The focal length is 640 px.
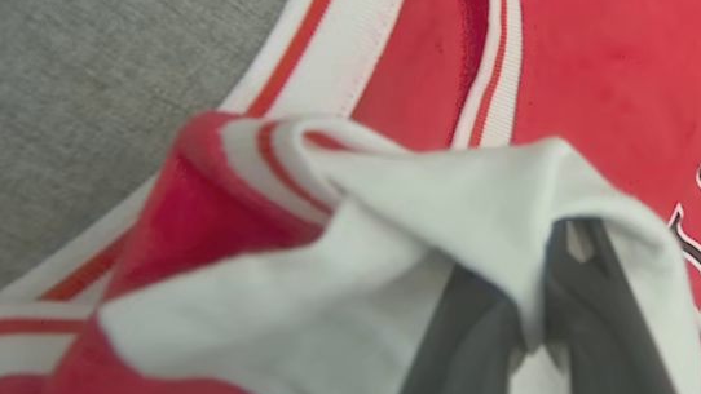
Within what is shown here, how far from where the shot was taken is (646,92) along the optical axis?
186mm

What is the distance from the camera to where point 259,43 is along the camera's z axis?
5.43 inches

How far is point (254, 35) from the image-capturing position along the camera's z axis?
13.8cm

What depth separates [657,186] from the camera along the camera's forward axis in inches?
7.40

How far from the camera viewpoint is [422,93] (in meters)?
0.15

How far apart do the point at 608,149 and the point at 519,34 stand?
4.6 cm

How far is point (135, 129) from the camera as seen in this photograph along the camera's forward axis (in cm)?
12.8

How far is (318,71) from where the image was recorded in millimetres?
141

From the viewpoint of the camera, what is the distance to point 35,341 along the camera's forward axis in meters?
0.12

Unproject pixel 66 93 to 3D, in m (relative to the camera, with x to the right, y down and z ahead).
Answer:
(-0.048, -0.018, 0.123)

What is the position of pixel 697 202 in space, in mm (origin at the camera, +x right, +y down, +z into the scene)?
(120, 3, 202)

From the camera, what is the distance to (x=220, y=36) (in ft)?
0.44

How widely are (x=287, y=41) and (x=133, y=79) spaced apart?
0.03 m

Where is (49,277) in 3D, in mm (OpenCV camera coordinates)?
(-49, 13, 122)
